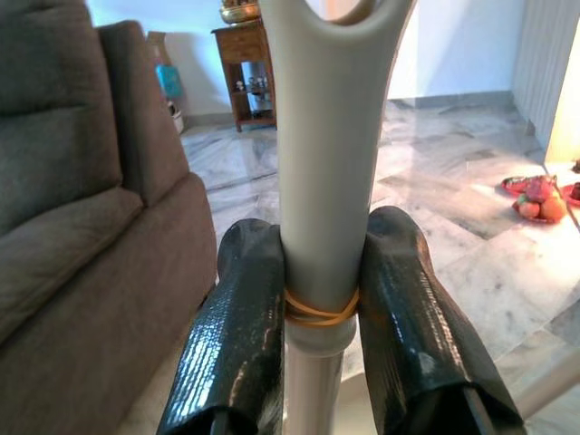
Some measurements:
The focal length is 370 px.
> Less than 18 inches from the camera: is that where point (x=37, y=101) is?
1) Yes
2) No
2
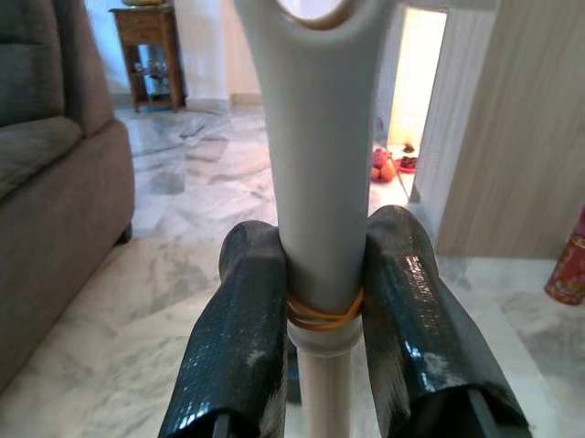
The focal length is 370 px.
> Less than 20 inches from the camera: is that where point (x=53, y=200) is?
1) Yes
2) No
2
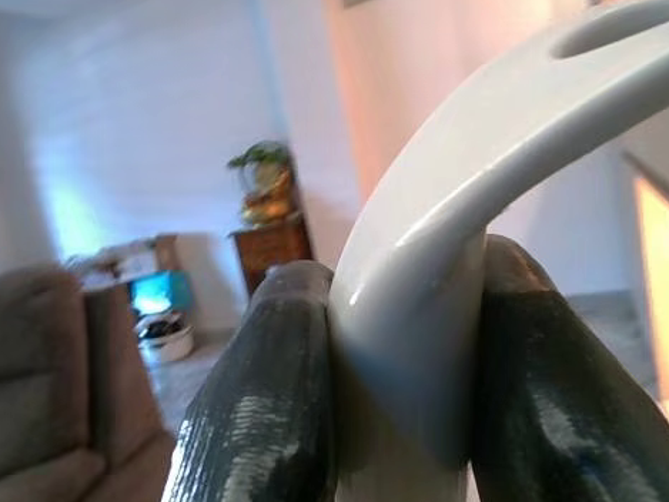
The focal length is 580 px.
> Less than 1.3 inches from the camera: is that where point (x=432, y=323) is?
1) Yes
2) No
2
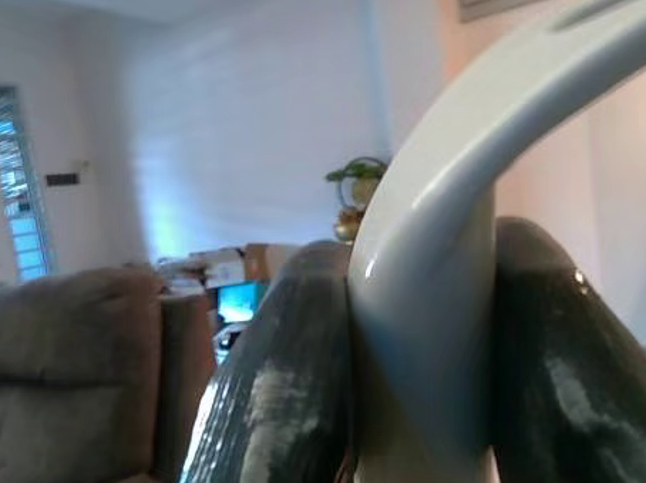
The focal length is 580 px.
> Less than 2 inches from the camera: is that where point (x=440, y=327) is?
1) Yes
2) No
2
